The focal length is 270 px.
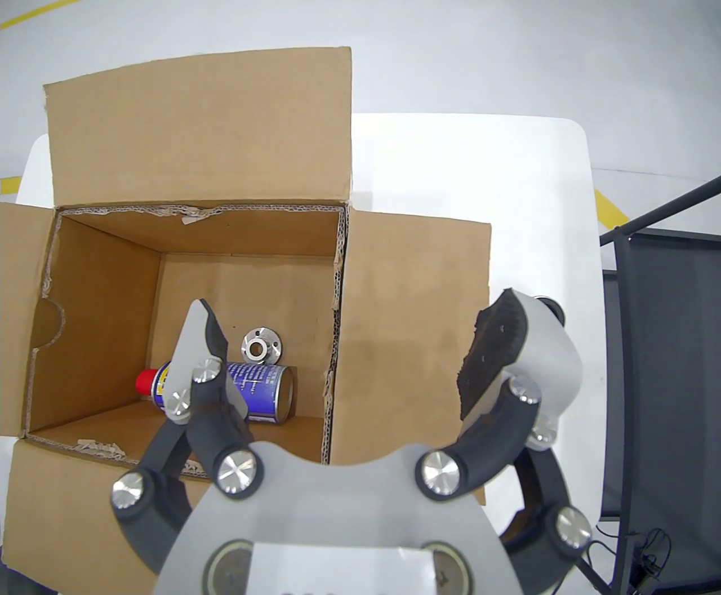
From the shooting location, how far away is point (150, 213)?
0.827 feet

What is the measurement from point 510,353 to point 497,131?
0.451 meters

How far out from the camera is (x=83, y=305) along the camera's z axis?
29.0 cm

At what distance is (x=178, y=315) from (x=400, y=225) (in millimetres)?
348

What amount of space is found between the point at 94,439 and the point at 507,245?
0.529 m

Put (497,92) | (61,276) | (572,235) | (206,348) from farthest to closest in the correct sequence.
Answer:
(497,92) → (572,235) → (61,276) → (206,348)

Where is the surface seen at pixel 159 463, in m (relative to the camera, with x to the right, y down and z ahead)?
(-0.053, 0.049, 0.071)

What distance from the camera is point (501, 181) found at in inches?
15.17

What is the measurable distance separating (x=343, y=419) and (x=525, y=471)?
151 millimetres

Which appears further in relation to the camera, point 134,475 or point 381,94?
point 381,94

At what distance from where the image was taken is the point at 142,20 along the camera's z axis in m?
1.375

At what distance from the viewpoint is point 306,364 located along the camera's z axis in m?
0.364

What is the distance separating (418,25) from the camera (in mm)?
1213

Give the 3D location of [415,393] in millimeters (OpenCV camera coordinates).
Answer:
(51, 83, 208)

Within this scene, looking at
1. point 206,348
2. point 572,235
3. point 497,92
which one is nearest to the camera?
point 206,348

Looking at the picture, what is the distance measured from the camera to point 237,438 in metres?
0.067

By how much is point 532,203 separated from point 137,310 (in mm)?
583

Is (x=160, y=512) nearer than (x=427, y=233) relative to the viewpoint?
Yes

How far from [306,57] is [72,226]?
0.293 meters

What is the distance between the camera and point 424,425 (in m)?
0.205

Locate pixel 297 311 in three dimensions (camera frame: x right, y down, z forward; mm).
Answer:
(-74, 34, 376)

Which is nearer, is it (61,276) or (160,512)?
(160,512)

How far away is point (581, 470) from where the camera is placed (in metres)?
0.324
